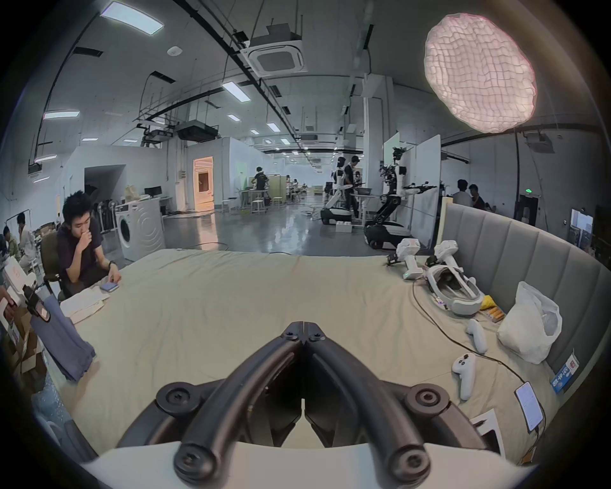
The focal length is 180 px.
(1) Can you tell how far the point at column 240, row 229 is from the camera (m)?
Solution: Roughly 3.73 m.
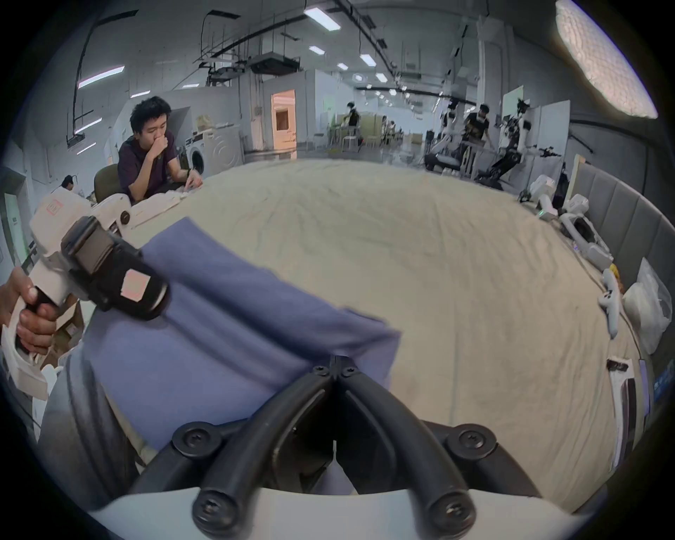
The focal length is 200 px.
(2) Can you tell how far the point at column 326, row 135 is from the camera (m)?
Solution: Roughly 5.64 m.
